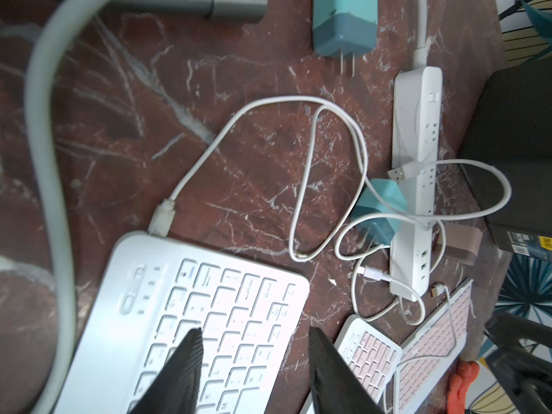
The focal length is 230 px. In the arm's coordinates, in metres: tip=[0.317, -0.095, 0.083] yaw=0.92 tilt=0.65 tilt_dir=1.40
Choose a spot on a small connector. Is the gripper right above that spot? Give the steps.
Small connector: at (161, 219)
Where the gripper would land: (200, 277)
Offset right in the image ≈ -0.021 m
Offset up in the image ≈ 0.037 m
Image right, in the arm's axes = (cos(yaw), sin(yaw)) = (cos(0.92), sin(0.92)) = (0.606, 0.796)
Image up, in the arm's axes = (-sin(yaw), cos(yaw)) = (-0.796, 0.606)
Move = offset right × image right + offset up × image up = -0.021 × (0.606, 0.796) + 0.037 × (-0.796, 0.606) = (-0.042, 0.006) m
Target = tip + move = (0.317, -0.095) + (-0.042, 0.006) = (0.275, -0.089) m
Length of the move = √((-0.042)² + 0.006²) = 0.042 m
Lined up (within 0.02 m)? 0.042 ≥ 0.02, so no
